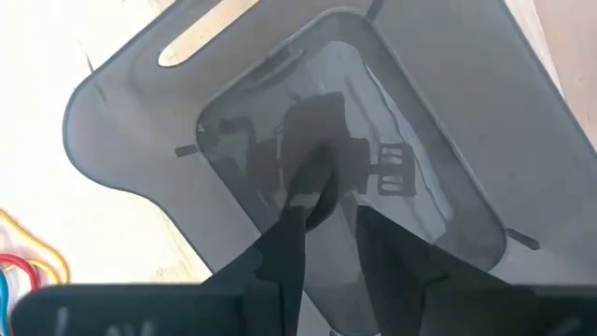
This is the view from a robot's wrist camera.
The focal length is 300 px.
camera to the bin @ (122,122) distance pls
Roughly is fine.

17 cm

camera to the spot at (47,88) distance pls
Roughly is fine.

18 cm

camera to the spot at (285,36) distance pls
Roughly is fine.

16 cm

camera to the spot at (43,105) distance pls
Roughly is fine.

18 cm

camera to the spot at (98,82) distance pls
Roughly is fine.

17 cm

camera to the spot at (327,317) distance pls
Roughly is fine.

19 cm

